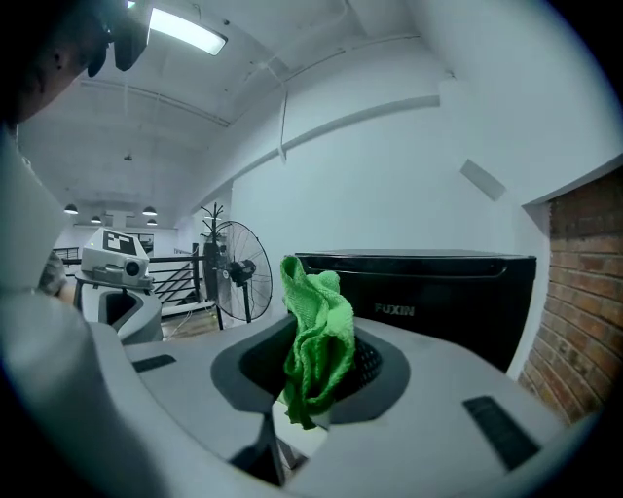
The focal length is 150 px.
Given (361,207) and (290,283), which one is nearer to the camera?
(290,283)

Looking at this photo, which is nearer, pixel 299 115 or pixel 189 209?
pixel 299 115

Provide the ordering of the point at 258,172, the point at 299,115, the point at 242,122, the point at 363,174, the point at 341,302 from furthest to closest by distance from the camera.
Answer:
the point at 242,122
the point at 258,172
the point at 299,115
the point at 363,174
the point at 341,302

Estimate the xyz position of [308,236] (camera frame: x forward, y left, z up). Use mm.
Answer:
(1080, 14, 67)

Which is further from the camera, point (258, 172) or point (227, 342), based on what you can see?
point (258, 172)

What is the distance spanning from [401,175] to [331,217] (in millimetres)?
501

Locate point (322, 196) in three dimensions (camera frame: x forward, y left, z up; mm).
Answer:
(1008, -90, 347)

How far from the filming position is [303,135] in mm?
1065

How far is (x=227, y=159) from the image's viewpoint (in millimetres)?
1971

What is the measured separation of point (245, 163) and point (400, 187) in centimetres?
168.9

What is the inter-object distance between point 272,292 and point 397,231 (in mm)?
1110

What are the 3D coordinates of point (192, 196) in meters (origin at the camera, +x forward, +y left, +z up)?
(3.238, 3.170, 1.320)

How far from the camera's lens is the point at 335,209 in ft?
3.124

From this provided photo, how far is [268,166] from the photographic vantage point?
1.395 metres

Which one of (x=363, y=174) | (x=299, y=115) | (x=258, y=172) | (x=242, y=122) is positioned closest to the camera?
(x=363, y=174)

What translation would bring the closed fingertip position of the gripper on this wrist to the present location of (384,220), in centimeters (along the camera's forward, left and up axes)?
(66.1, -42.8, 19.7)

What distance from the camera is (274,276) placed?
1298mm

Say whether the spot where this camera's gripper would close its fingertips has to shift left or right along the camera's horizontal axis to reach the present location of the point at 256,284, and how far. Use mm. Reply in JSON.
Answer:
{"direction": "left", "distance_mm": 555}

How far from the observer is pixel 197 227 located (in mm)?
3385

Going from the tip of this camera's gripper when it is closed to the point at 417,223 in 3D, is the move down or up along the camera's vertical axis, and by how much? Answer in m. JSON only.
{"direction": "up", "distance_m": 0.172}

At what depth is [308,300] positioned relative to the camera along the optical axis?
96 millimetres

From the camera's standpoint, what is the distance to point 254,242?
148.7 centimetres

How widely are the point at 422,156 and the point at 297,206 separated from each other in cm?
91.8

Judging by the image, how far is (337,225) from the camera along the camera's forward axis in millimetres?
943

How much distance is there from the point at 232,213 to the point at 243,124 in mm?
1395

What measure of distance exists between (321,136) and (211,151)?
2988 mm

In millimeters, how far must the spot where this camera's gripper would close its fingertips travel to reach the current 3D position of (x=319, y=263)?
130
